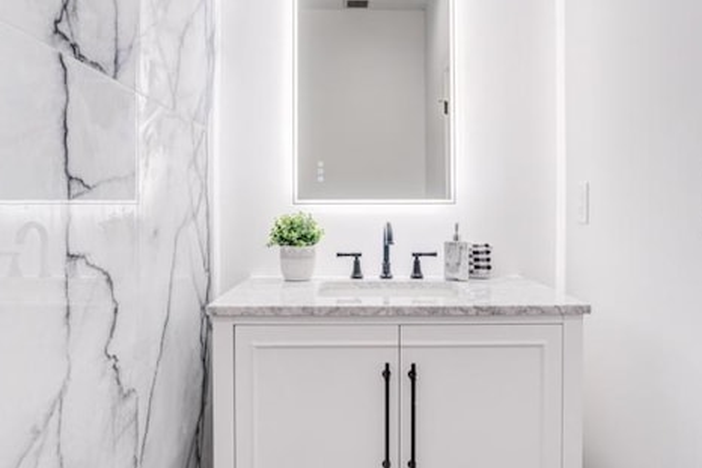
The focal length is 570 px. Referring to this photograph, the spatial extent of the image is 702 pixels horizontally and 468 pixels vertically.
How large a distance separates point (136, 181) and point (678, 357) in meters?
1.26

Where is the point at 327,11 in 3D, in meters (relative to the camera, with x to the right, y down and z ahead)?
(-0.08, -0.81, 2.03)

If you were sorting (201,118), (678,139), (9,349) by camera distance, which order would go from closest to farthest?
(9,349) < (678,139) < (201,118)

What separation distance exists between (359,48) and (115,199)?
1.19 m

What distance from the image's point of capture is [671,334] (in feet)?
4.21

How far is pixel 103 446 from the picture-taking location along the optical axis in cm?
109

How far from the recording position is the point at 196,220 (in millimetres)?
1754

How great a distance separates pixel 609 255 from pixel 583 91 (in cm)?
55

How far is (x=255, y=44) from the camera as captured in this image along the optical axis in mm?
2036

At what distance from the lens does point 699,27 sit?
3.71 ft

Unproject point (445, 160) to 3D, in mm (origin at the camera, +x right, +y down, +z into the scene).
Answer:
(341, -267, 2030)

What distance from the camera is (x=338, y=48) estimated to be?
204 centimetres

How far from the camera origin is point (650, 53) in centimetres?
134

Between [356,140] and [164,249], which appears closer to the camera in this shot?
[164,249]

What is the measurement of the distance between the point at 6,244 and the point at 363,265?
137 centimetres

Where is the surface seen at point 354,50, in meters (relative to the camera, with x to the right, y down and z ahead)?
(0.01, -0.67, 2.04)

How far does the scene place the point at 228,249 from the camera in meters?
2.05

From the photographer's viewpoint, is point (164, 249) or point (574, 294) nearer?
point (164, 249)

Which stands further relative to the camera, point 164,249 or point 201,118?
point 201,118

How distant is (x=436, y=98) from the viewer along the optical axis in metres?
2.03

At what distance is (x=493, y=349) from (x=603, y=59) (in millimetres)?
909

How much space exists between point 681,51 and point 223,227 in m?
1.50

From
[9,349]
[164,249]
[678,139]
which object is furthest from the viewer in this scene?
[164,249]
